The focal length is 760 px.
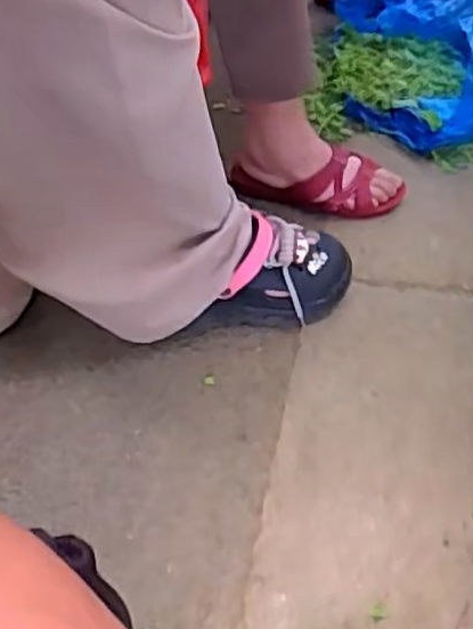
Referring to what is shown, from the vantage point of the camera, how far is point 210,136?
0.72 metres

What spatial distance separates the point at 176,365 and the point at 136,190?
25.3 centimetres

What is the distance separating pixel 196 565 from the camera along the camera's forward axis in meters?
0.80

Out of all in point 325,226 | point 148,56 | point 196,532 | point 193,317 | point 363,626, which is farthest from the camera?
point 325,226

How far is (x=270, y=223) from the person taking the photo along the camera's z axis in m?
0.89

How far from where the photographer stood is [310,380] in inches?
35.36

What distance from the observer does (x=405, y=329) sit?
0.94m

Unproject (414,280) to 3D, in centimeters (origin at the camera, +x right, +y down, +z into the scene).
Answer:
(23.5, -4.4, 97.8)

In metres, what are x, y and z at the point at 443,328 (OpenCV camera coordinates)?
(0.263, 0.018, 0.938)

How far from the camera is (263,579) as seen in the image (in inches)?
29.70

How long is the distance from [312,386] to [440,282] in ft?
0.77

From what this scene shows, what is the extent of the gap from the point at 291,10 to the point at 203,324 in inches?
15.50

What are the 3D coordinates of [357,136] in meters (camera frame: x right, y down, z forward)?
(0.189, -0.279, 1.158)

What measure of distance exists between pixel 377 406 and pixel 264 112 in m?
0.41

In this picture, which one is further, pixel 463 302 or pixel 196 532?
pixel 463 302

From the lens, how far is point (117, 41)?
602mm

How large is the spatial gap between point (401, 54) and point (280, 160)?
351 mm

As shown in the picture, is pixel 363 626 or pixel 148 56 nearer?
pixel 148 56

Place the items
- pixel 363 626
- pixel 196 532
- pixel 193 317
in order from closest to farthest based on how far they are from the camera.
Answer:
pixel 363 626, pixel 196 532, pixel 193 317

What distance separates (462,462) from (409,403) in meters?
0.10

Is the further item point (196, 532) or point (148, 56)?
point (196, 532)

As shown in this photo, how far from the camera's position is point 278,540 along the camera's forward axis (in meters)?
0.77

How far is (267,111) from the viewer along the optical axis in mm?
981
